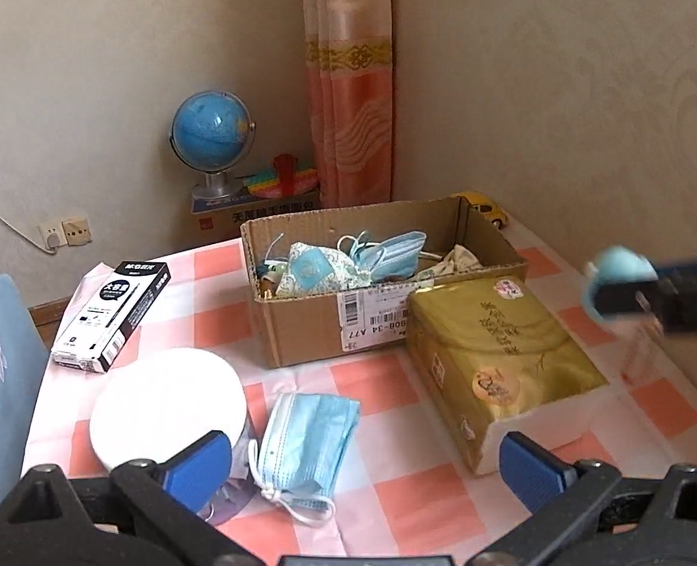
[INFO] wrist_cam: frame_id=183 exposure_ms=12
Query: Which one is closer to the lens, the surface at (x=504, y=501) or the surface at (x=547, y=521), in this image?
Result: the surface at (x=547, y=521)
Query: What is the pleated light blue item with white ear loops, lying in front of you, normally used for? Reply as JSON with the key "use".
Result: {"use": "covering the nose and mouth"}
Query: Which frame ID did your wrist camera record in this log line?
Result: Frame ID 183
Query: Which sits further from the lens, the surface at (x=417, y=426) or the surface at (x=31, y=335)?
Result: the surface at (x=31, y=335)
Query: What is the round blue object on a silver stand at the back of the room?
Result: It is a globe.
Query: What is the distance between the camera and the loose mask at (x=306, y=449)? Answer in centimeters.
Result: 25.1 centimetres
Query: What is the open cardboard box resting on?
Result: It is resting on a table covered with a checked cloth.
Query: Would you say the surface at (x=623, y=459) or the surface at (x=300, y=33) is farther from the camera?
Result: the surface at (x=300, y=33)
